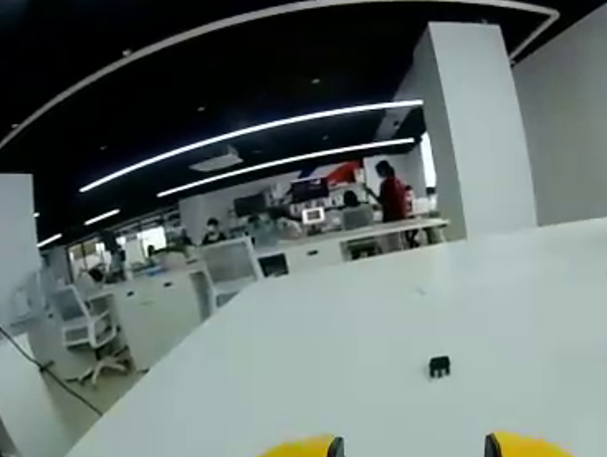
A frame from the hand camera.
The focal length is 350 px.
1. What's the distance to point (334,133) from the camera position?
Close to 5295 mm.
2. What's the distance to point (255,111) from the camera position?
Close to 4796 mm.
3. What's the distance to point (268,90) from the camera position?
Close to 4303 mm.
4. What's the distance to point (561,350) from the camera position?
Close to 245 mm.
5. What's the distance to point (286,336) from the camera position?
Close to 476 mm.
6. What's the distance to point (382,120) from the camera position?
Close to 5180 mm.
